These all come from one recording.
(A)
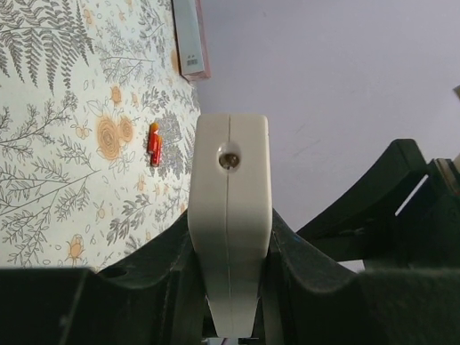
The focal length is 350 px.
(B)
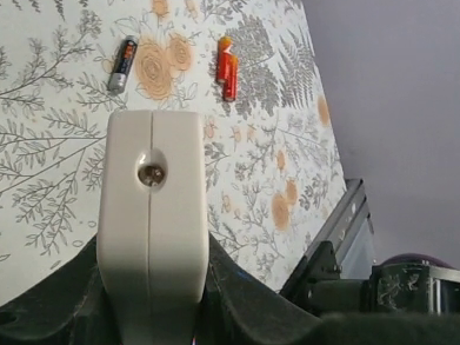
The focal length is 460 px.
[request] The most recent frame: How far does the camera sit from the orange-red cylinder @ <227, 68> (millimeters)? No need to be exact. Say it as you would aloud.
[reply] Four hundred five millimetres.
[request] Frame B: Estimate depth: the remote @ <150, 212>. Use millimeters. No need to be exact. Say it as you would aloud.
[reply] Eighty millimetres.
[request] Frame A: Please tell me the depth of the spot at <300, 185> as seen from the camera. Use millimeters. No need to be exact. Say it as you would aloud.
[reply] Seven hundred forty-six millimetres.
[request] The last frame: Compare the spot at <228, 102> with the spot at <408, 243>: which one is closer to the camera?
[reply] The spot at <228, 102>.
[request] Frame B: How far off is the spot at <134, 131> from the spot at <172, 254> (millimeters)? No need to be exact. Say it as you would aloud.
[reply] Twenty-six millimetres.
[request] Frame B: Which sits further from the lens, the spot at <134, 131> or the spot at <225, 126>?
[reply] The spot at <225, 126>.
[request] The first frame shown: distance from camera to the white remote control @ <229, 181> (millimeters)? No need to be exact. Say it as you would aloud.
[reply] Eighty-six millimetres.
